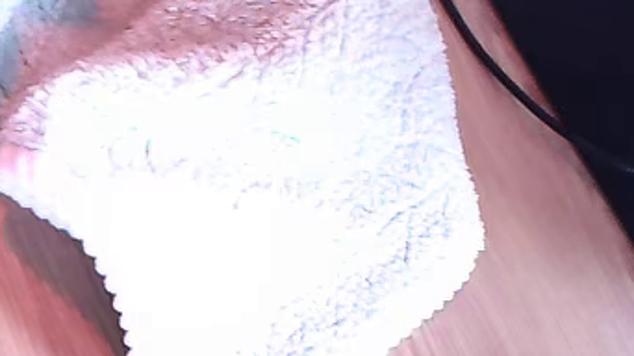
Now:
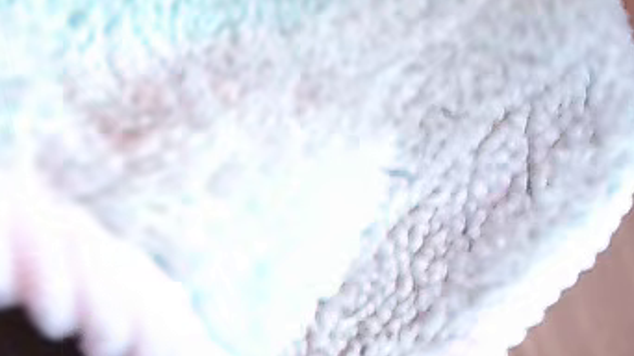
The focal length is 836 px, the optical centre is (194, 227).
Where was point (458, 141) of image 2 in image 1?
[370, 226]
